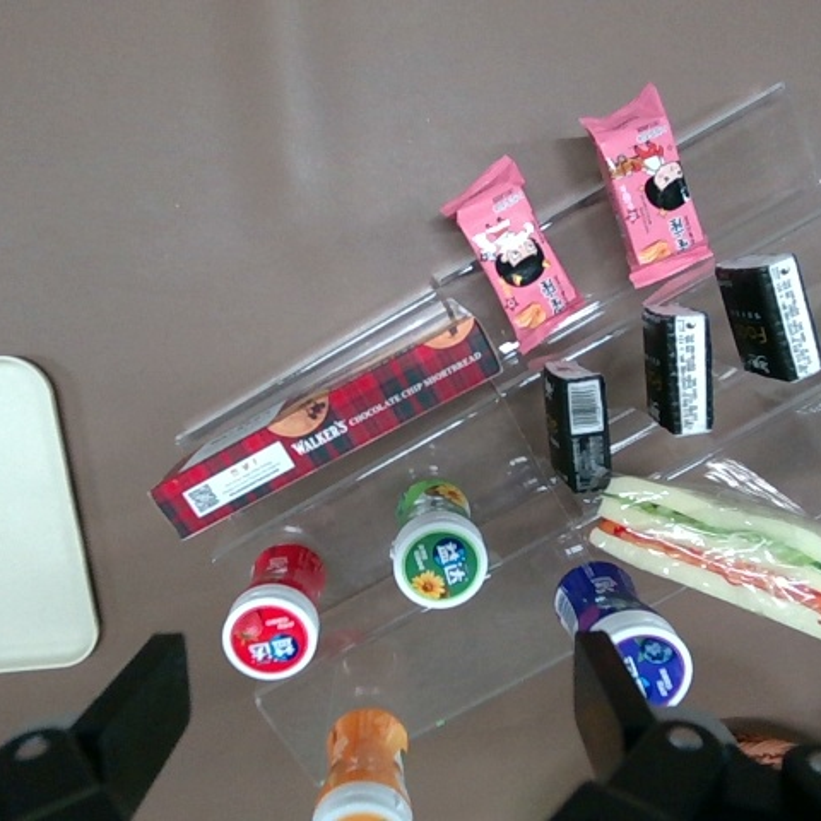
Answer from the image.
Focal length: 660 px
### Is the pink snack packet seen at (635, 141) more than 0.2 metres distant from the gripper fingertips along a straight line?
Yes

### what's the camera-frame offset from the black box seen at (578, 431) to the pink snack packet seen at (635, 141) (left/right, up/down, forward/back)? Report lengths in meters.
Right by 0.047 metres; up by 0.192 metres; forward by 0.041 metres

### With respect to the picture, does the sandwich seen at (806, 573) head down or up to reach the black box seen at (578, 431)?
Up

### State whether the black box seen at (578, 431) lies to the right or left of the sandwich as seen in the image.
Left

